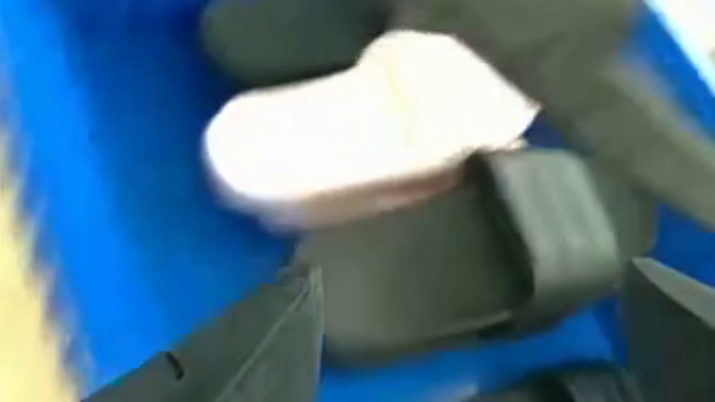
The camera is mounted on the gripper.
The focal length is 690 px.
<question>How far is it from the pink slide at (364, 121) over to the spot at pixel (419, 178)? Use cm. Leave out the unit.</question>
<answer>5.5</answer>
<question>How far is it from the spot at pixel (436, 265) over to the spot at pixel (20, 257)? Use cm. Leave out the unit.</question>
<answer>25.0</answer>
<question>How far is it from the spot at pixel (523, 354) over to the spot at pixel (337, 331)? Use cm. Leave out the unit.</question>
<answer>17.4</answer>
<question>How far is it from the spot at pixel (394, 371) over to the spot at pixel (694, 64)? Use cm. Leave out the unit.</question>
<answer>30.4</answer>
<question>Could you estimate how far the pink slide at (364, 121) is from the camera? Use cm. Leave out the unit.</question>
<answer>47.4</answer>
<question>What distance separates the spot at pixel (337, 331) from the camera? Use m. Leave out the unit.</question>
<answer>0.420</answer>
